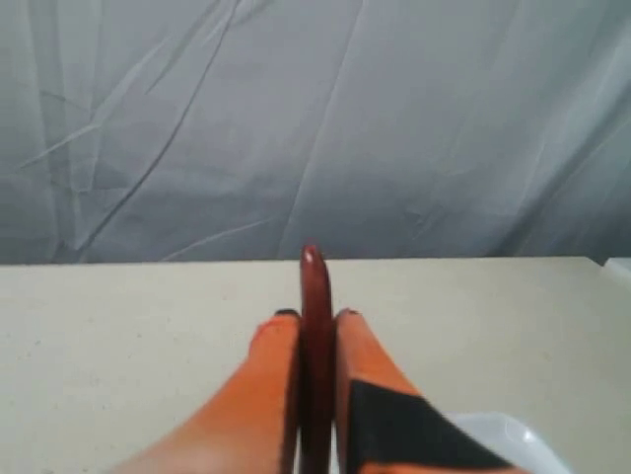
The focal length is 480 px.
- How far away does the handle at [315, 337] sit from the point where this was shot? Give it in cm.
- 10.1 cm.
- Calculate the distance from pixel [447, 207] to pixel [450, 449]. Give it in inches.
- 29.5 in.
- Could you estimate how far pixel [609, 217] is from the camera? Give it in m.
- 1.060 m.
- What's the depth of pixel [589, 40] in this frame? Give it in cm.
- 73.0 cm.
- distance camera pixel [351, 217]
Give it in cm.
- 69.8 cm.
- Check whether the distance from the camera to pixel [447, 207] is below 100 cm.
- Yes.
